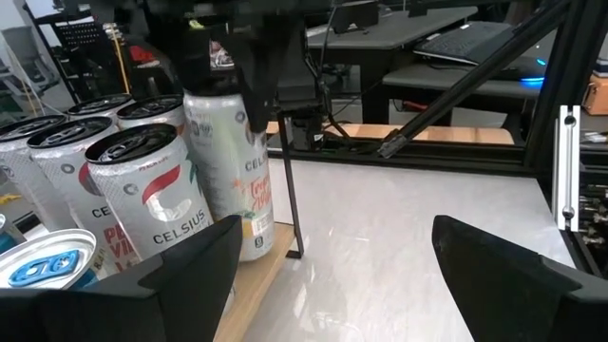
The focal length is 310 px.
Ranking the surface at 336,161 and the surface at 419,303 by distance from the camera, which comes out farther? the surface at 336,161
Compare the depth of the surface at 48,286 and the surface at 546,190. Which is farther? the surface at 546,190
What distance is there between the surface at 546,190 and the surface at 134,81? 259 cm
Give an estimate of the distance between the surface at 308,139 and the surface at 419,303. 33 cm
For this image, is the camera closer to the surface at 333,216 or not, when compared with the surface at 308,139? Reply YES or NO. YES
